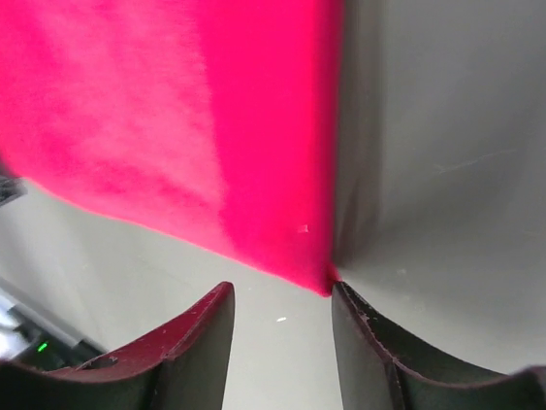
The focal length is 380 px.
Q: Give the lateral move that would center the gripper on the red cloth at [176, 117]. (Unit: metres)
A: 0.039 m to the left.
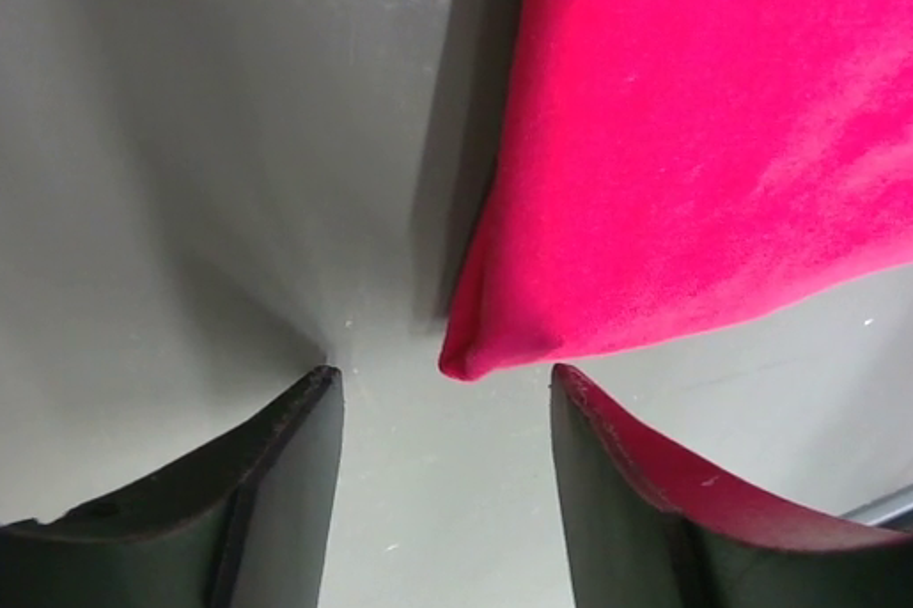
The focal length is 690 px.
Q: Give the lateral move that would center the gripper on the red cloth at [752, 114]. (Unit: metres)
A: 0.060 m to the right.
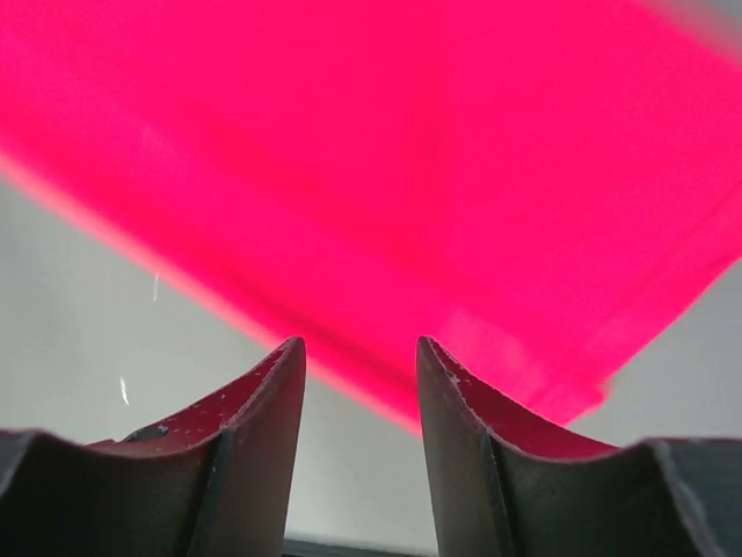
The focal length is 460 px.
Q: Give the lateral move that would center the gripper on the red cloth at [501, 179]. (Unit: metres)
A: 0.060 m to the right.
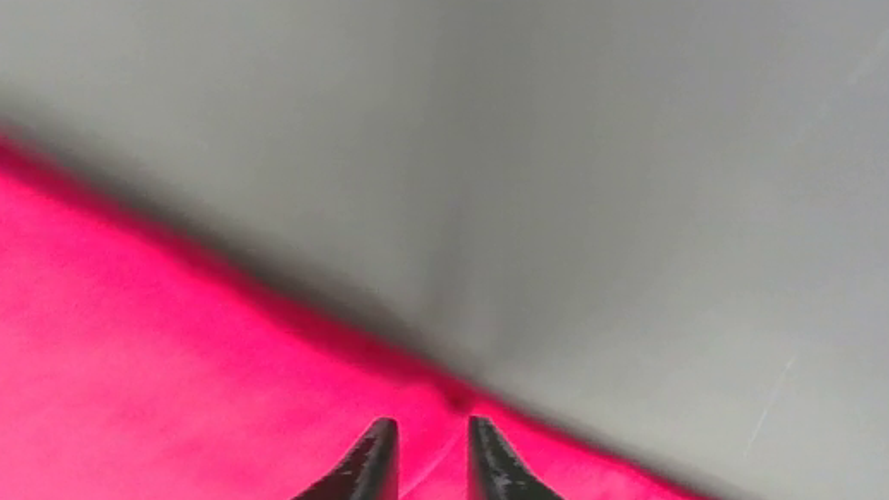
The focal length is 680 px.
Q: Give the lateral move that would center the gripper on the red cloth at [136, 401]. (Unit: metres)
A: 0.086 m to the left.
